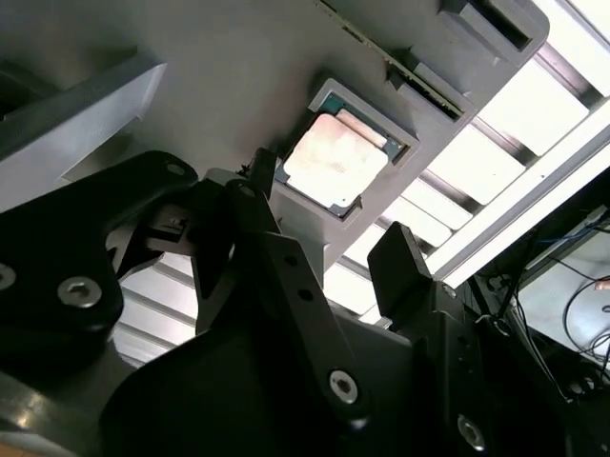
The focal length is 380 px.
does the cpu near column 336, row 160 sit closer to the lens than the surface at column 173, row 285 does Yep.
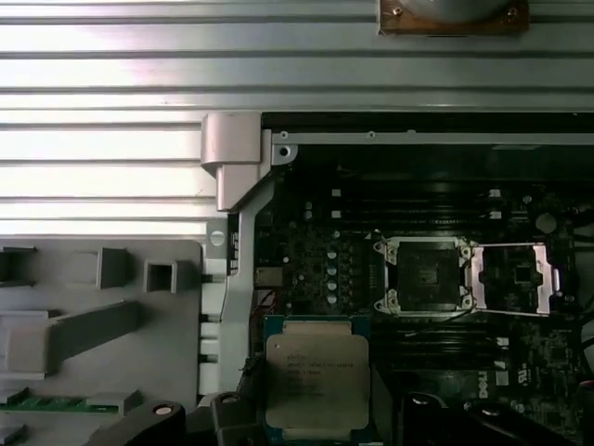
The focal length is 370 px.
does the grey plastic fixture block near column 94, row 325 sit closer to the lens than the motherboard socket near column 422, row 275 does Yep.
